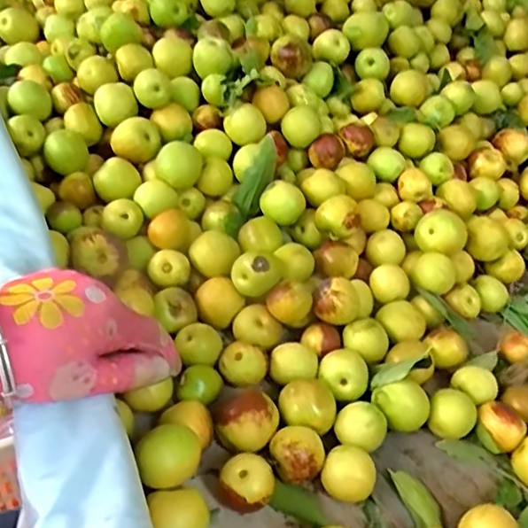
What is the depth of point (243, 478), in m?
0.34
